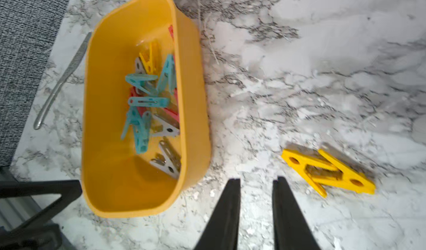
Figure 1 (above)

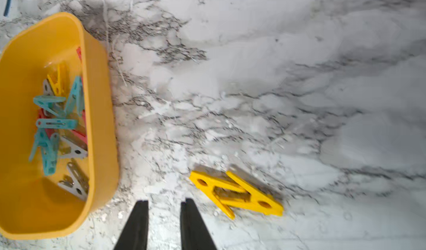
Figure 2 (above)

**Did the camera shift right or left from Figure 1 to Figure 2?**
Right

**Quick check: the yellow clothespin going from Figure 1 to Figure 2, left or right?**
Left

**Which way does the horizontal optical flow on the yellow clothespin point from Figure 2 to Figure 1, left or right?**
Right

